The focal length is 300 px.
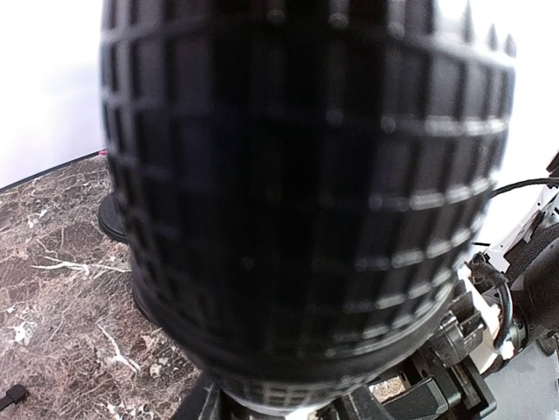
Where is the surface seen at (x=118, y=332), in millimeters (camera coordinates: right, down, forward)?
(-173, 136, 288)

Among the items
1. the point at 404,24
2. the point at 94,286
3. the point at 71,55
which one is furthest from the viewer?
the point at 71,55

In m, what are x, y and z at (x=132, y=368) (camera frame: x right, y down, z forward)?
(-0.148, 0.166, 0.264)

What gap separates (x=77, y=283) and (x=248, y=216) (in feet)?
1.21

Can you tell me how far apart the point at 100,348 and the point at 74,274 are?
10.6 cm

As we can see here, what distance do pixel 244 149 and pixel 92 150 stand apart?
60.8cm

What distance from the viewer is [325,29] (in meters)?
0.03

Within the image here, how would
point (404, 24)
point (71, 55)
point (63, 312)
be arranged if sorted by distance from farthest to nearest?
1. point (71, 55)
2. point (63, 312)
3. point (404, 24)

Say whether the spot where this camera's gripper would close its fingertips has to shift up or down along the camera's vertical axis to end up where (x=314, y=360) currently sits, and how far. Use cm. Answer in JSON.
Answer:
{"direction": "up", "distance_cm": 2.9}

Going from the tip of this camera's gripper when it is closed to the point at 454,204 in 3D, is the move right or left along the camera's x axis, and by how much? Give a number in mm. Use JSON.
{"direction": "right", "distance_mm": 23}

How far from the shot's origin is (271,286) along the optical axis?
4.1cm

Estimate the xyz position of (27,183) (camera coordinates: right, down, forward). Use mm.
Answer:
(-403, -46, 379)

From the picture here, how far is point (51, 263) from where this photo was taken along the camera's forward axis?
1.010ft

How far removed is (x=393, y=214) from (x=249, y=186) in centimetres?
1.8

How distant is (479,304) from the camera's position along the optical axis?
0.09 metres

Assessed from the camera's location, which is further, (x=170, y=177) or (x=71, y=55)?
(x=71, y=55)

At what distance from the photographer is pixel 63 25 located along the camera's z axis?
30.9 cm

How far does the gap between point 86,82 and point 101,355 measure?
0.42 meters

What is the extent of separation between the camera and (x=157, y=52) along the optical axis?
31 millimetres

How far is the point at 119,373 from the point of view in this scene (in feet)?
0.83

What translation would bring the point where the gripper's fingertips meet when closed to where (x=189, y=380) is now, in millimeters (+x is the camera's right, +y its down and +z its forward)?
(-91, 128, 188)

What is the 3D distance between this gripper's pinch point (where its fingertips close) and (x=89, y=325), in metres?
0.29

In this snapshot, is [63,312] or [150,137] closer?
[150,137]

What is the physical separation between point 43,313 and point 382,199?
374mm

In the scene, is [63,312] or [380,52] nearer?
[380,52]

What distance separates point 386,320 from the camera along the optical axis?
4.5cm

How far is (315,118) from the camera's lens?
3.2cm
